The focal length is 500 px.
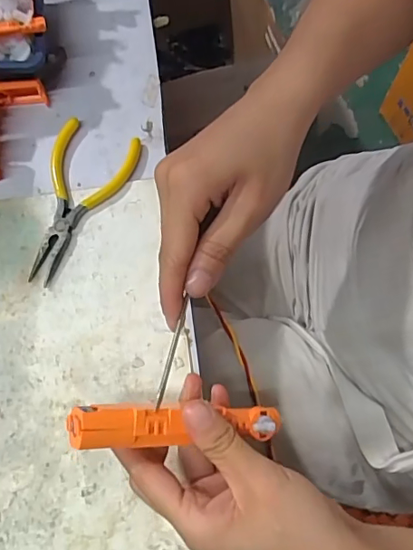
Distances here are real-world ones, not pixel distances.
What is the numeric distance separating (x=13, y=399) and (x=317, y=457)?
24.2 cm

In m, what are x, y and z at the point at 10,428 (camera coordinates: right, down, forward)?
(-0.129, 0.101, 0.325)

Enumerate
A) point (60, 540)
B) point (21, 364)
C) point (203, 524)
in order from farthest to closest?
point (21, 364), point (60, 540), point (203, 524)

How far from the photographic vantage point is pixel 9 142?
385 millimetres

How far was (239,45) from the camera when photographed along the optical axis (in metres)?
1.011

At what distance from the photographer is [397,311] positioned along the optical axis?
14.12 inches

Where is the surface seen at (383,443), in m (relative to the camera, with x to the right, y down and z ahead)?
(0.137, 0.132, 0.393)

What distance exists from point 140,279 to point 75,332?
0.058 m

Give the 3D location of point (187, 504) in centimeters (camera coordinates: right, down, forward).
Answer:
(-1.0, 11.3, 24.5)

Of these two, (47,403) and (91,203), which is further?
(91,203)

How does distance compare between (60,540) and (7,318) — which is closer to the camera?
(60,540)

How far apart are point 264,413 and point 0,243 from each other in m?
0.223

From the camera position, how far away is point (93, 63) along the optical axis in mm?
404

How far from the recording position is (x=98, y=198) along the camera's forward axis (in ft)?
1.199

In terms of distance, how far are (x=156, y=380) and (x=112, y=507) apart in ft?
0.269

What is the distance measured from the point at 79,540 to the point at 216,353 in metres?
0.176

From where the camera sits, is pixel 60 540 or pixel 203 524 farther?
pixel 60 540

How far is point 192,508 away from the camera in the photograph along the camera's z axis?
24.3cm

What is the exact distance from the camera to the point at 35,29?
0.347m

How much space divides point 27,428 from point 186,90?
66.2cm

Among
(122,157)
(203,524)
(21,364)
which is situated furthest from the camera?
(122,157)

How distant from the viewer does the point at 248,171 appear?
0.824 ft

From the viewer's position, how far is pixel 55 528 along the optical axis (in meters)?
0.307
